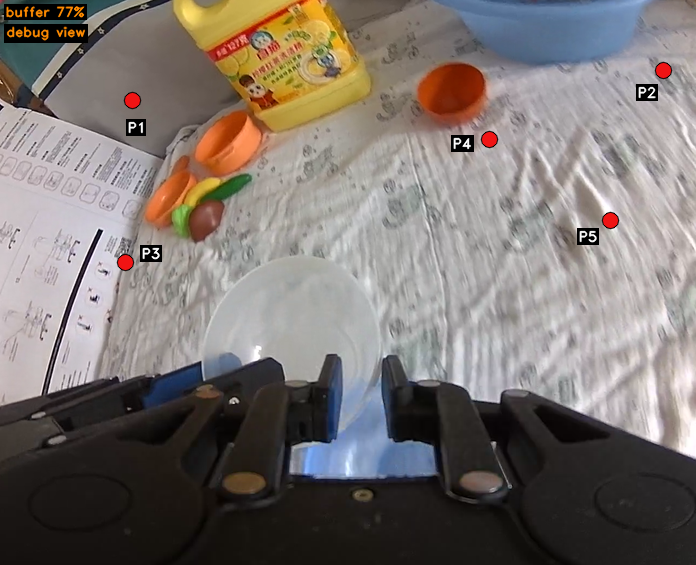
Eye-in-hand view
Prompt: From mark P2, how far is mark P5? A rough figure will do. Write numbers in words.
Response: Two hundred millimetres.

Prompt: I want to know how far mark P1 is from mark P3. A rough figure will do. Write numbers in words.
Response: Three hundred four millimetres.

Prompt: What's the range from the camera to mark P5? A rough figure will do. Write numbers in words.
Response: Two hundred forty millimetres.

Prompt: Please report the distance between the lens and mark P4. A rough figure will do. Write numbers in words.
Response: Three hundred twenty-five millimetres.

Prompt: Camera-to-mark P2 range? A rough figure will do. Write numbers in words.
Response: Two hundred fifty-eight millimetres.

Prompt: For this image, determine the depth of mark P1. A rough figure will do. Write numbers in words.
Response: Six hundred twelve millimetres.

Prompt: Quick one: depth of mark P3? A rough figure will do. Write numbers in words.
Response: Five hundred ninety millimetres.

